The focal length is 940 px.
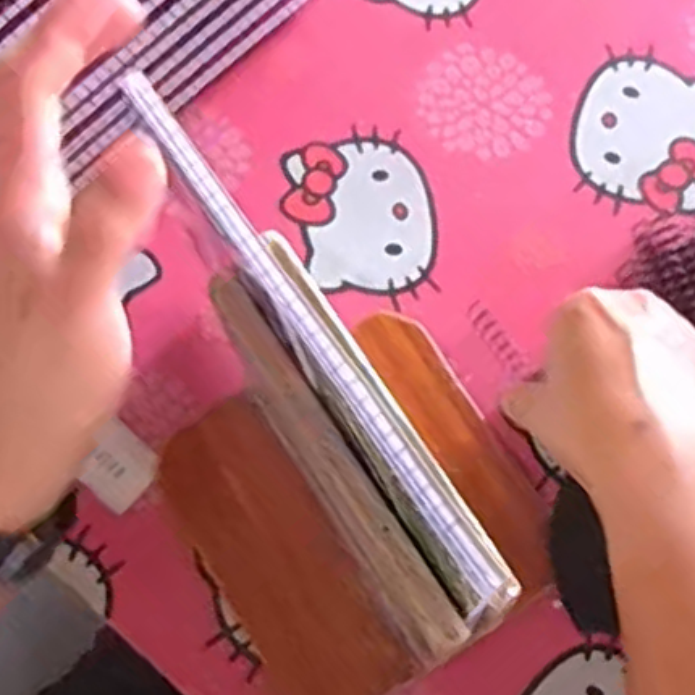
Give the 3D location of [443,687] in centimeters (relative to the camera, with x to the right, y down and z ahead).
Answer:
(4.0, 14.3, 38.2)

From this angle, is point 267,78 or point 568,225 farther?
point 267,78

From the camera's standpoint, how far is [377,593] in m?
0.392

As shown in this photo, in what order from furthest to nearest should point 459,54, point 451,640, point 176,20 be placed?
point 459,54, point 176,20, point 451,640

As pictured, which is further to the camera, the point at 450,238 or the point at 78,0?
the point at 450,238

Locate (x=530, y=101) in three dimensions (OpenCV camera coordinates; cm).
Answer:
(9.3, -12.3, 48.1)

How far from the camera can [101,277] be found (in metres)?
0.268

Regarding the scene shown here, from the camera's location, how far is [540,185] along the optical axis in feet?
1.520

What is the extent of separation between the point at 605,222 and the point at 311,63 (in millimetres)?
170

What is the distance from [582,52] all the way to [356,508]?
0.298 metres

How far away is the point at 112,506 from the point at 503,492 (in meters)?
0.173

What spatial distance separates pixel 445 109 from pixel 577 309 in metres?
0.173

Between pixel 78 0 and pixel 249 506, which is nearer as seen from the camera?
pixel 78 0

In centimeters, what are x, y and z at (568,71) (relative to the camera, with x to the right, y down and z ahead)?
(11.2, -13.9, 48.4)

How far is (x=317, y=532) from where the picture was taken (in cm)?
40.7

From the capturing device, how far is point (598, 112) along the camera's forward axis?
0.475m

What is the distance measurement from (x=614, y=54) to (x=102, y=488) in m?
0.330

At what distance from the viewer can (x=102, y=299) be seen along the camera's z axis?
27.1cm

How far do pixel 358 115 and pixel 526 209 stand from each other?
98mm

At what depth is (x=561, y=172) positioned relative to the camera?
466mm

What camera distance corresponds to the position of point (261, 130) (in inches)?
19.22

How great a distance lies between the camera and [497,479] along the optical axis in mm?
409

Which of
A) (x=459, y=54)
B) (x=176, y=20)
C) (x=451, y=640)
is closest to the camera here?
(x=451, y=640)
